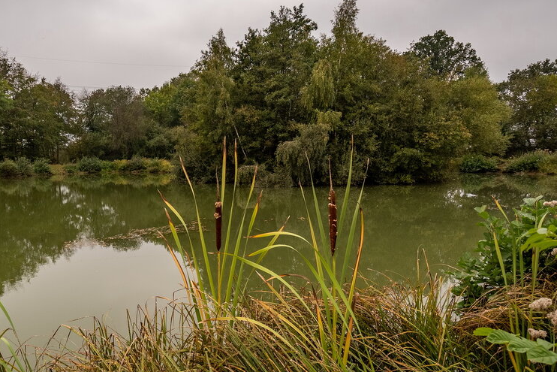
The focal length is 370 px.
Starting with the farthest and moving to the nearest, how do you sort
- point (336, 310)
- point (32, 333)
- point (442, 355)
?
point (32, 333)
point (442, 355)
point (336, 310)

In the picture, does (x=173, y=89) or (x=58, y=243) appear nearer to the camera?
(x=58, y=243)

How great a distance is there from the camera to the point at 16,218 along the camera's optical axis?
9.26 m

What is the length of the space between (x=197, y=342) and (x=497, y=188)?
18.3 meters

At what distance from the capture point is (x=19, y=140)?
2854cm

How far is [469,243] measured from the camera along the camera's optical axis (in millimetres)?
6656

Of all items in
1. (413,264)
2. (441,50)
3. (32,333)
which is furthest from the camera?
(441,50)

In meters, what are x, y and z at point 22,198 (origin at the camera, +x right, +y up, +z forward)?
(-10.24, -0.46, 13.57)

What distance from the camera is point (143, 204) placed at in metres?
12.2

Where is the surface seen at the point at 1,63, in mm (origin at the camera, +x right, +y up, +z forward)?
(-23887, 10623, 29643)

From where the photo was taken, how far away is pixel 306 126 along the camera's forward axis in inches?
649

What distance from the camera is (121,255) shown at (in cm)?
584

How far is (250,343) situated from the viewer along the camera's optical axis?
1419 mm

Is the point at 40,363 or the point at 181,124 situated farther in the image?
the point at 181,124

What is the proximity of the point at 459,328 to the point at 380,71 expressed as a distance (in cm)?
1842

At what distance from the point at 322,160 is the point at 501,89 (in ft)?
96.6

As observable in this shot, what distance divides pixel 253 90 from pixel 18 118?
21182 mm

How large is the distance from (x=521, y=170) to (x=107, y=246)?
2650cm

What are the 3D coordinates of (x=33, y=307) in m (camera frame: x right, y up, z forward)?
(-2.57, -1.27, 3.51)

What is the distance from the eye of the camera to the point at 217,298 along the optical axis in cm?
149

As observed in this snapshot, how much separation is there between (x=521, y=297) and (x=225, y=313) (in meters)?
1.47

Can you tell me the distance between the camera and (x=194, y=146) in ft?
65.3

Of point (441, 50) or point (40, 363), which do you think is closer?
point (40, 363)
